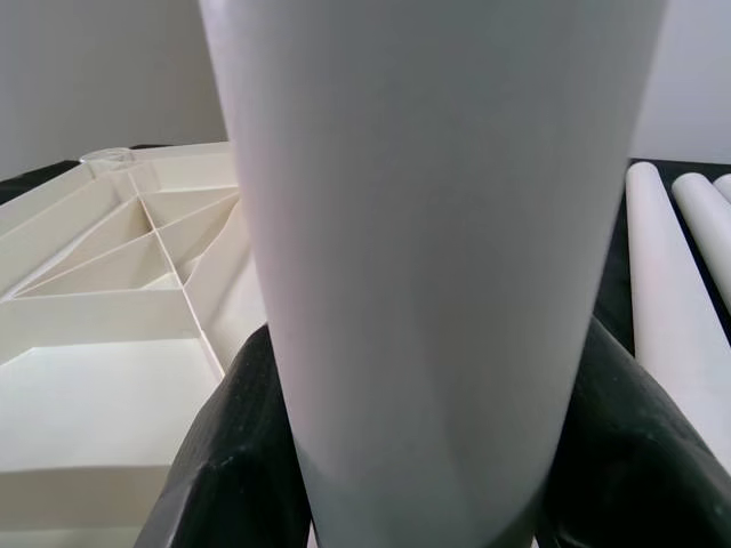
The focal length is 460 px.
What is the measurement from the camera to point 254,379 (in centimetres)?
6.4

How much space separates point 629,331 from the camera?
0.827 ft

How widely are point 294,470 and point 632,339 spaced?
0.239m

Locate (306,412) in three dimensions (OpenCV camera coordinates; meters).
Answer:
(-0.007, 0.018, 0.057)

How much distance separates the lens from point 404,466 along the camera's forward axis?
2.14 inches

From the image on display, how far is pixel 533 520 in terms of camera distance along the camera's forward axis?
6.2 cm

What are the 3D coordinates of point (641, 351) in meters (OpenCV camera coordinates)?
(0.128, 0.039, 0.216)

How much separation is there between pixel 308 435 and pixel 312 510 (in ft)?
0.049

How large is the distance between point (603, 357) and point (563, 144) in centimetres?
3.0

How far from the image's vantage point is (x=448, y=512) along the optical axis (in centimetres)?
5.7

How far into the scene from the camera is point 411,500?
0.184ft

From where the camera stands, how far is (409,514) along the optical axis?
0.188 ft

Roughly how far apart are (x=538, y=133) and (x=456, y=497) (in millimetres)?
43

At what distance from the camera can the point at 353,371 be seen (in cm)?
5.2

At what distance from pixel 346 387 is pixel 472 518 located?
24 millimetres

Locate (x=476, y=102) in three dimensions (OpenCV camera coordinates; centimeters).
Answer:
(1.1, -1.6, 4.6)

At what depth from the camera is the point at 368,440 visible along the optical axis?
5.4 cm
